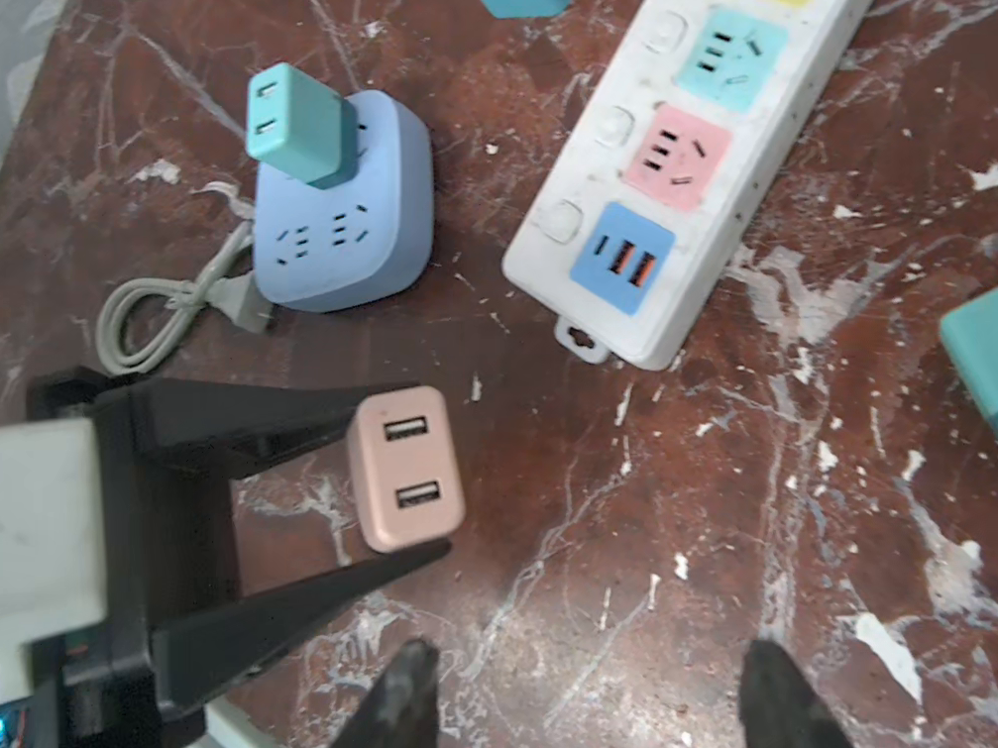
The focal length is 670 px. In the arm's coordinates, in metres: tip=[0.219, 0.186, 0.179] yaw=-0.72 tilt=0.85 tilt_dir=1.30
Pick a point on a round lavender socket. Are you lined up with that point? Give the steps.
Round lavender socket: pixel (340, 226)
Going straight down, the gripper lands at: (785, 556)
Offset right in the image ≈ -0.198 m
Offset up in the image ≈ 0.142 m
Image right, in the arm's axes = (cos(yaw), sin(yaw)) = (cos(-0.72), sin(-0.72)) = (0.752, -0.659)
Image up, in the arm's axes = (-sin(yaw), cos(yaw)) = (0.659, 0.752)
Move = offset right × image right + offset up × image up = -0.198 × (0.752, -0.659) + 0.142 × (0.659, 0.752) = (-0.055, 0.237) m
New position = tip + move = (0.219, 0.186) + (-0.055, 0.237) = (0.164, 0.423) m
Distance to move = √((-0.055)² + 0.237²) = 0.243 m
Lined up (within 0.02 m)? 0.243 ≥ 0.02, so no
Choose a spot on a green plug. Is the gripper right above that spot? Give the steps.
Green plug: pixel (295, 127)
Going straight down, the gripper lands at: (785, 556)
Offset right in the image ≈ -0.187 m
Offset up in the image ≈ 0.171 m
Image right, in the arm's axes = (cos(yaw), sin(yaw)) = (cos(-0.72), sin(-0.72)) = (0.752, -0.659)
Image up, in the arm's axes = (-sin(yaw), cos(yaw)) = (0.659, 0.752)
Move = offset right × image right + offset up × image up = -0.187 × (0.752, -0.659) + 0.171 × (0.659, 0.752) = (-0.028, 0.252) m
New position = tip + move = (0.219, 0.186) + (-0.028, 0.252) = (0.191, 0.438) m
Distance to move = √((-0.028)² + 0.252²) = 0.254 m
Lined up (within 0.02 m)? 0.254 ≥ 0.02, so no
